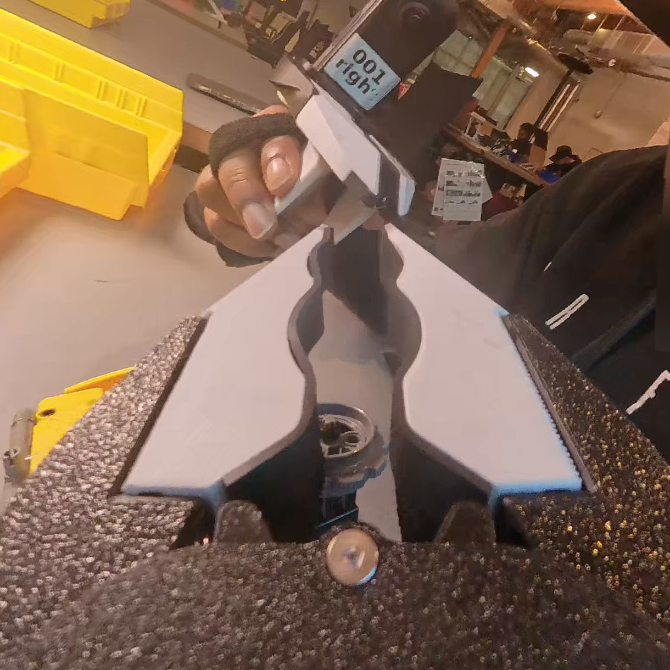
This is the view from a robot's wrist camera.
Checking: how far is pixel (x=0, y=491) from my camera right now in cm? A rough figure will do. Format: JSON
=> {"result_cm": 24}
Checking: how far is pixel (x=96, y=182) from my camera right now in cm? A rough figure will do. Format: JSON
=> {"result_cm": 42}
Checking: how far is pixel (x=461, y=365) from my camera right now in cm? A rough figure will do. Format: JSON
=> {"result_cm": 8}
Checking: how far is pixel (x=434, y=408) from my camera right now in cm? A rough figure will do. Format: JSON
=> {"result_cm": 8}
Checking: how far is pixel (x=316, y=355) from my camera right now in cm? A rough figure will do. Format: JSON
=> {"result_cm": 44}
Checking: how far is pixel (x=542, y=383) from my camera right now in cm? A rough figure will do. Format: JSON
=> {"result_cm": 8}
